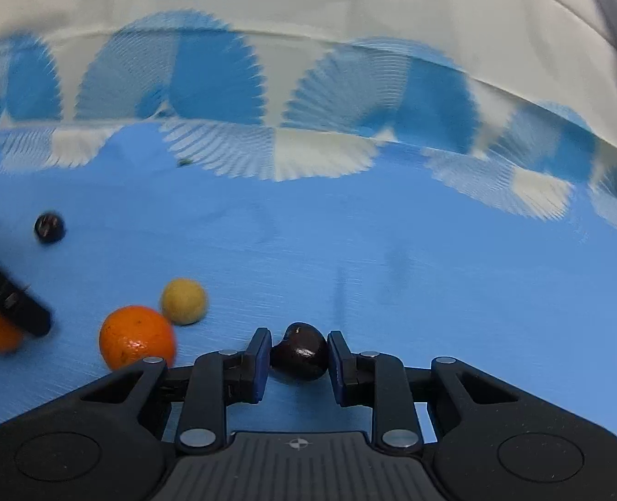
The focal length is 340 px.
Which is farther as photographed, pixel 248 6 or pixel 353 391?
pixel 248 6

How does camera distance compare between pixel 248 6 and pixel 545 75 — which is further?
pixel 545 75

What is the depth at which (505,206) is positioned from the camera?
0.335 meters

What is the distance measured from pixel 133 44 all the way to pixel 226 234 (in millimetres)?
330

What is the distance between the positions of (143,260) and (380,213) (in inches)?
7.43

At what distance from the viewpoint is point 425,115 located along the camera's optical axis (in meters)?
0.414

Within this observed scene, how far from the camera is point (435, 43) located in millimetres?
373

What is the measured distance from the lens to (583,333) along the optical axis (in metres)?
0.189

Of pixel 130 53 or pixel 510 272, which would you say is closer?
pixel 510 272

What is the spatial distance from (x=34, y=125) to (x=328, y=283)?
502 millimetres

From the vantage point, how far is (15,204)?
0.813 feet

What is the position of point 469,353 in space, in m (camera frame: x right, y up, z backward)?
(0.091, -0.058, -0.174)

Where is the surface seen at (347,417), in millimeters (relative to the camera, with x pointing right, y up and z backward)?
(18, -75, -141)

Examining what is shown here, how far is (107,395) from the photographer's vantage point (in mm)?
71

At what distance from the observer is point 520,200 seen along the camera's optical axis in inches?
13.95

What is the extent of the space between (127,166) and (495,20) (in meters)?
0.514

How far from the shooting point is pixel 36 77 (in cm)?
33.9

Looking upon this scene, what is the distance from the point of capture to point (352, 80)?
39.6cm

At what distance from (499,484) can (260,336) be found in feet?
0.325

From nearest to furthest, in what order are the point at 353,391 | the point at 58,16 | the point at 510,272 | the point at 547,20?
the point at 353,391, the point at 510,272, the point at 58,16, the point at 547,20

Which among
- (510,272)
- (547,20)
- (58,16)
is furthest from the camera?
(547,20)

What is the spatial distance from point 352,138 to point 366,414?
33.9 cm

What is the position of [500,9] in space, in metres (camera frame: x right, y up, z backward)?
(0.281, 0.350, -0.348)
